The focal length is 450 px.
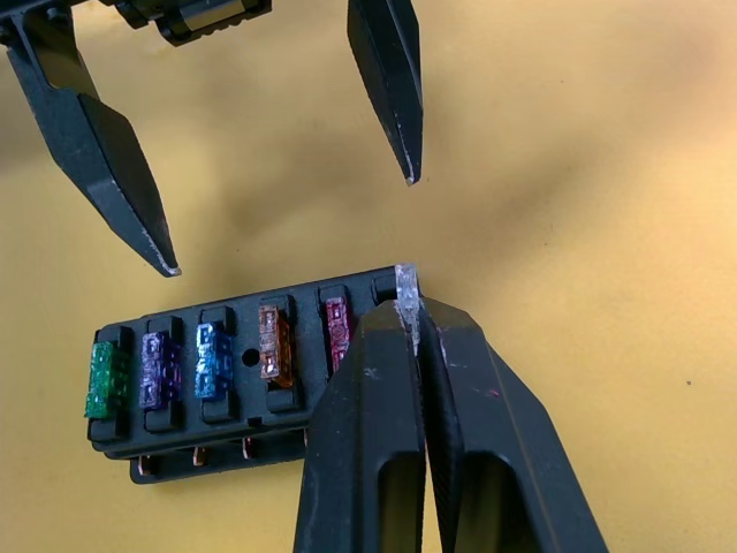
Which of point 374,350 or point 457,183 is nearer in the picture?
point 374,350

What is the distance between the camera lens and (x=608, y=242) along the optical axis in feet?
0.472

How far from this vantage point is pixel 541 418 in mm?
65

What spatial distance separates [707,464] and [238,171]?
17.3 cm

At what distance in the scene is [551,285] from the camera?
0.141 metres

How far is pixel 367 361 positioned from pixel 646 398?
9.7 cm

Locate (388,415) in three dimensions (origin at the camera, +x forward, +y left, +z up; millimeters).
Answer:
(62, -3, -19)

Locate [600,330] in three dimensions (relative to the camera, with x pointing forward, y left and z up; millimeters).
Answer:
(133, -69, -17)

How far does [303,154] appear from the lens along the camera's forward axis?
0.170m

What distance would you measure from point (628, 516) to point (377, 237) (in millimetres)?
105

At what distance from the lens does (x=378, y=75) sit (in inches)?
4.68

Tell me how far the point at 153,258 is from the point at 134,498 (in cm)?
7.2

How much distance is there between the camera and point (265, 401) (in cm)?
11.6

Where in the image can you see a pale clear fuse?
(405, 295)

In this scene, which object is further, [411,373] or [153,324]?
[153,324]

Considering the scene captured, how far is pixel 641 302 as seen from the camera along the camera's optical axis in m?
0.135

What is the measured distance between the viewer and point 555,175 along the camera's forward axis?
155 mm

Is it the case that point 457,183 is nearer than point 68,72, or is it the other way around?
point 68,72
